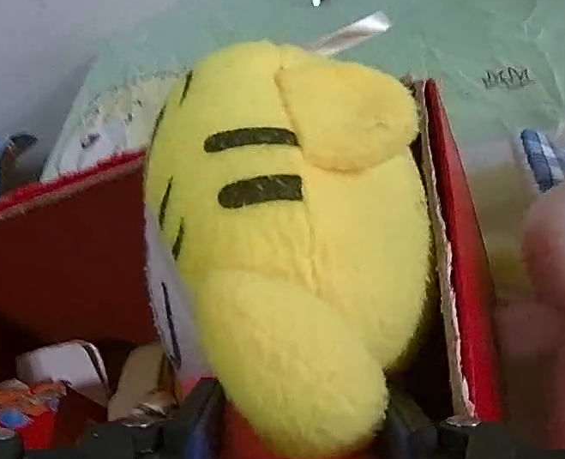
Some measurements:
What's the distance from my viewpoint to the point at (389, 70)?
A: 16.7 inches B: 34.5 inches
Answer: A
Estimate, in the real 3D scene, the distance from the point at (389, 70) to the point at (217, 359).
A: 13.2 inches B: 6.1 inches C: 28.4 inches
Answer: A
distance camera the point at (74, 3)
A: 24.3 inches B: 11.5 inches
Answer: A
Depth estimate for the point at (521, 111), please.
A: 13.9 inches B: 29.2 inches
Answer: A
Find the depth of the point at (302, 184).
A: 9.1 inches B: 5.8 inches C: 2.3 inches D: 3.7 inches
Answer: B
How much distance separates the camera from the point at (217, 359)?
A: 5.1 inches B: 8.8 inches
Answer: A
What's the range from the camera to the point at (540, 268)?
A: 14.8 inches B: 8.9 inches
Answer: B
